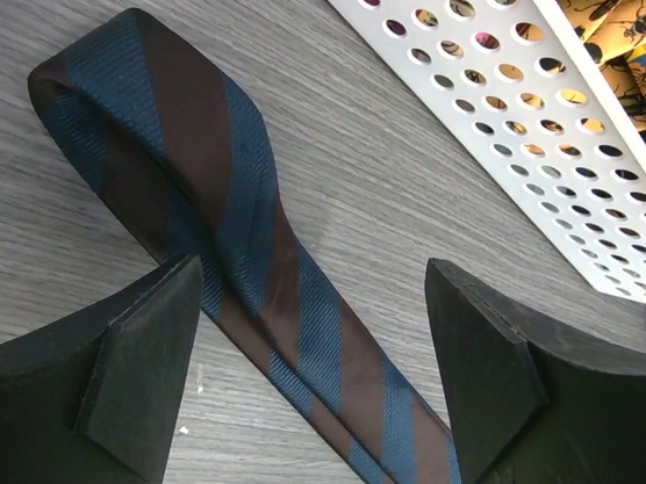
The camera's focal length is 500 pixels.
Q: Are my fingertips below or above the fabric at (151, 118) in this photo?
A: below
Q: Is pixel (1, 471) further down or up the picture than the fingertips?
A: down
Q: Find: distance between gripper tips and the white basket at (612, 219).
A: 14.6 cm
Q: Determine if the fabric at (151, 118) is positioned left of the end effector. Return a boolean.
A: true
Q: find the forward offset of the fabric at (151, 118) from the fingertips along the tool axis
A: 2.3 cm
